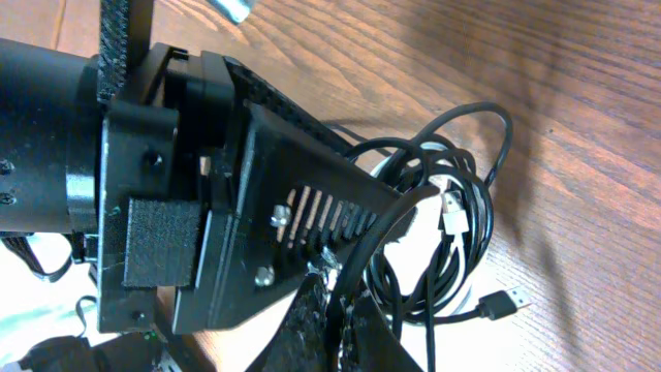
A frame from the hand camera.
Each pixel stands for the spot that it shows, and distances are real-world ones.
the point at (536, 78) ↔ the point at (286, 241) distance: 9 inches
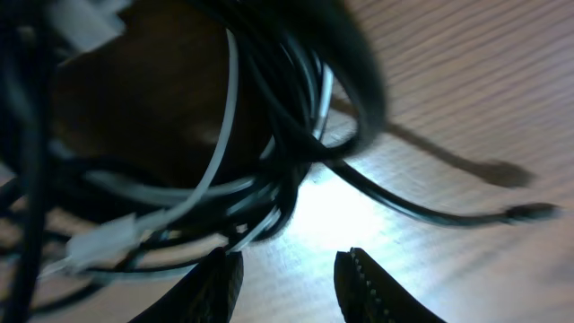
the point at (334, 170) ↔ the point at (150, 116) distance: 3 inches
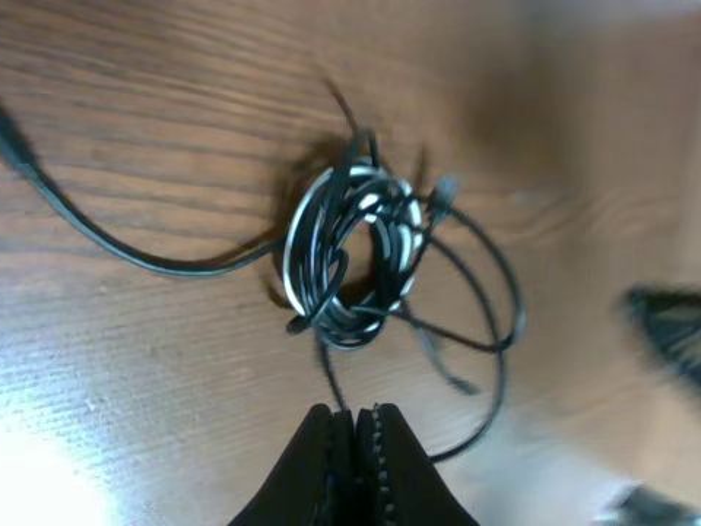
the point at (367, 269) ↔ the point at (270, 497) distance: 10 inches
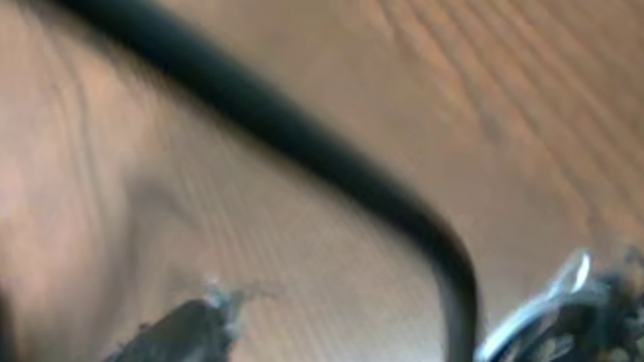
the point at (75, 85) ↔ the point at (142, 254) distance: 9 inches
